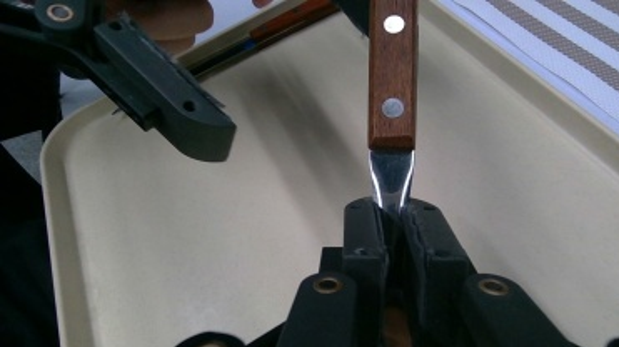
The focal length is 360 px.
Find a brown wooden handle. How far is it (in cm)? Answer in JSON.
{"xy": [394, 45], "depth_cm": 8.2}
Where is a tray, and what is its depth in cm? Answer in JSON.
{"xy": [187, 237], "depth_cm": 19.6}
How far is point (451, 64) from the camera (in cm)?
21.5
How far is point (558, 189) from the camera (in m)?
0.168
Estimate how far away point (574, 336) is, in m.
0.141
